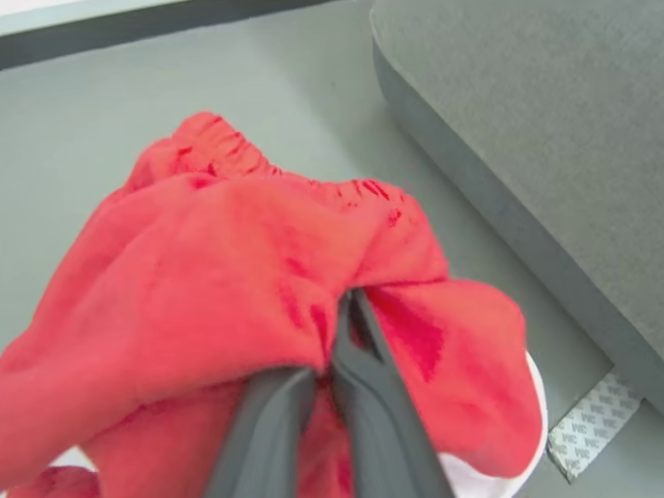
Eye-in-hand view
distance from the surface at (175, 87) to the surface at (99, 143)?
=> Estimated: 11.8 cm.
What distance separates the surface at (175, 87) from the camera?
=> The surface at (175, 87) sits about 54.6 cm away.
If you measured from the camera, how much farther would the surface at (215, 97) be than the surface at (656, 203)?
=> Just about 23.4 cm.
